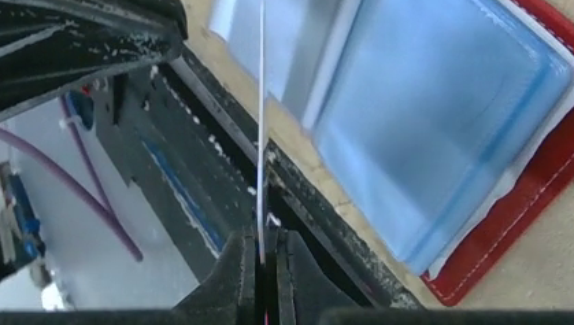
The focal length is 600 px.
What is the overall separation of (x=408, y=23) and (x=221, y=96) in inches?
5.94

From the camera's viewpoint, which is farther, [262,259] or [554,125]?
[554,125]

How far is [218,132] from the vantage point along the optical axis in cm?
31.8

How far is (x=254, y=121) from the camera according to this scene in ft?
0.93

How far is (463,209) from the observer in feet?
0.58

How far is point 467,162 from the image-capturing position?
0.17m

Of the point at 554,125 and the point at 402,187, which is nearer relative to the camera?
the point at 554,125

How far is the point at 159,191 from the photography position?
1.290 ft

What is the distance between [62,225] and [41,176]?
77 millimetres

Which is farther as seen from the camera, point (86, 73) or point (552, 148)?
point (86, 73)

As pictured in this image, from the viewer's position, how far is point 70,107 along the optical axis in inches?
20.48

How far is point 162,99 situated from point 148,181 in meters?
0.07

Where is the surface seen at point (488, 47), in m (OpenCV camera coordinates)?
(0.051, -0.030, 0.151)

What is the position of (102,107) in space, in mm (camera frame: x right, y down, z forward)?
(-136, -41, 433)

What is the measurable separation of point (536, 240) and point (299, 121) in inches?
3.85

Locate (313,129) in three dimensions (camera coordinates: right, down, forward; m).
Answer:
(0.010, -0.013, 0.229)

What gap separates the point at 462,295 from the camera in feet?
0.64

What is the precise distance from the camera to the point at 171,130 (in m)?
0.36

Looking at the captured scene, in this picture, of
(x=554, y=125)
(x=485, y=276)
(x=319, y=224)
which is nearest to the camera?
(x=554, y=125)

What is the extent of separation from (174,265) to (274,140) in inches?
6.87

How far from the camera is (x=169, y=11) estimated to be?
18.3 cm

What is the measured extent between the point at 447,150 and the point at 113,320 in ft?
0.50

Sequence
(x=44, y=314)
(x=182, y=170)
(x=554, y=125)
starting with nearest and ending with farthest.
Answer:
(x=44, y=314) → (x=554, y=125) → (x=182, y=170)
